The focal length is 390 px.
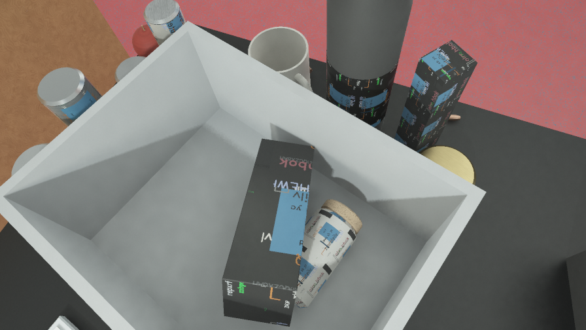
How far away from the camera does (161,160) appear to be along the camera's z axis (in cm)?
58.5

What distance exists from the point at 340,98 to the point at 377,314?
274 millimetres

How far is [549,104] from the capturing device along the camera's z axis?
165.3 cm

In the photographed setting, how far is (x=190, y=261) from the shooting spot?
52.6 cm

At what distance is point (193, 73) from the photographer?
21.14 inches

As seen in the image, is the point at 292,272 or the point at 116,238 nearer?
the point at 292,272

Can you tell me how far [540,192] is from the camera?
0.53m

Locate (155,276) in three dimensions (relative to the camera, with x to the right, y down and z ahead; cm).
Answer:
(-18.4, 14.9, 52.0)

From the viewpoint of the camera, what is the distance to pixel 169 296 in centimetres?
50.7

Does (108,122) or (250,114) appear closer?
(108,122)

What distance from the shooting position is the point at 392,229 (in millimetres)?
524

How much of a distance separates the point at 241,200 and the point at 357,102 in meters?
0.21

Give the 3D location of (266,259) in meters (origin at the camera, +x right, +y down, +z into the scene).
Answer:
(-0.026, 0.092, 0.377)

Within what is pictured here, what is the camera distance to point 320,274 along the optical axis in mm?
455

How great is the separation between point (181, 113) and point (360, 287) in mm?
346

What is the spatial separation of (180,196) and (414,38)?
163.7cm

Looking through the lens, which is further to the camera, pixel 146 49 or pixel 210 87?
pixel 146 49
